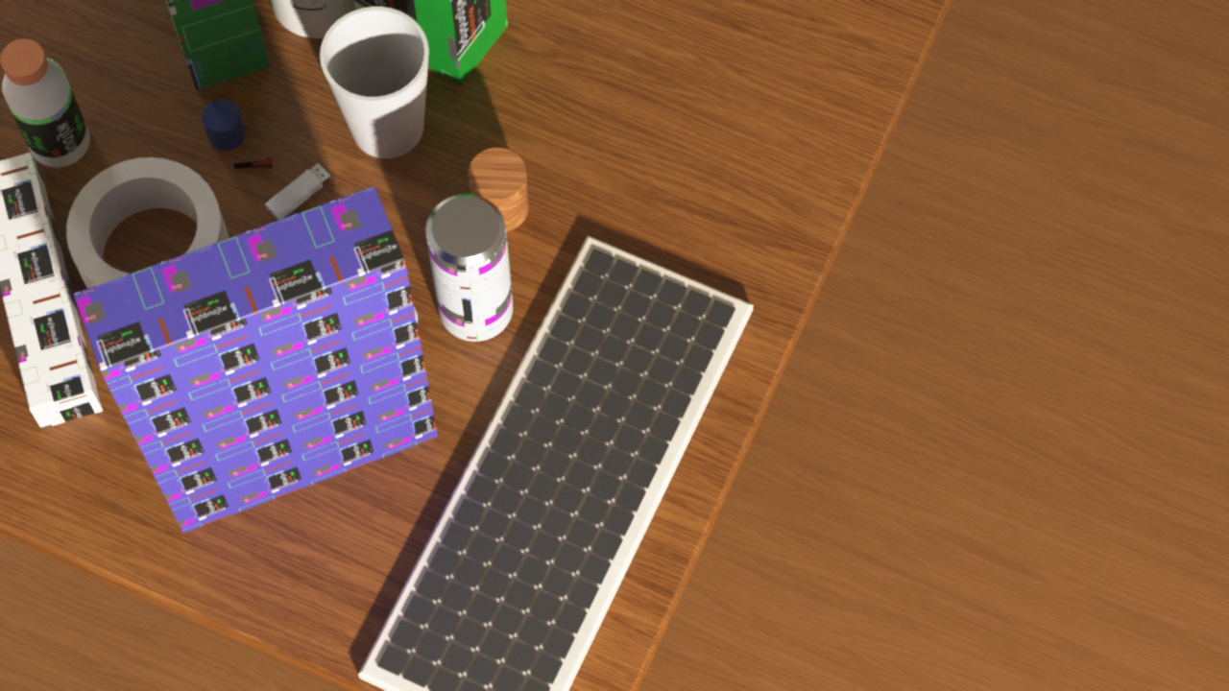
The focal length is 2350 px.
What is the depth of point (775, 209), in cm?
171.5
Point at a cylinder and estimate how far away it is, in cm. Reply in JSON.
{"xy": [501, 183], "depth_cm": 166.4}
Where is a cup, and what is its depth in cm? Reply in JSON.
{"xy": [378, 68], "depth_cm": 171.7}
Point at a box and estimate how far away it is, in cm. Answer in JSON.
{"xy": [266, 358], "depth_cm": 142.3}
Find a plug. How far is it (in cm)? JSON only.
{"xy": [297, 192], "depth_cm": 171.1}
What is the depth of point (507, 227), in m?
1.703
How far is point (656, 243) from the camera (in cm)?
170.4
